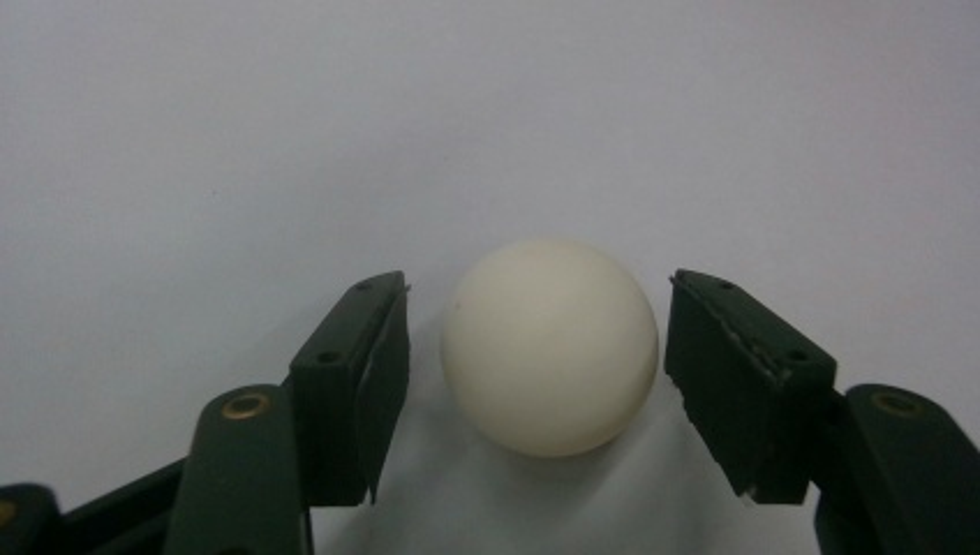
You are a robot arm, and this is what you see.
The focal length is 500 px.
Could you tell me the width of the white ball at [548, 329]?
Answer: ~3.4 cm
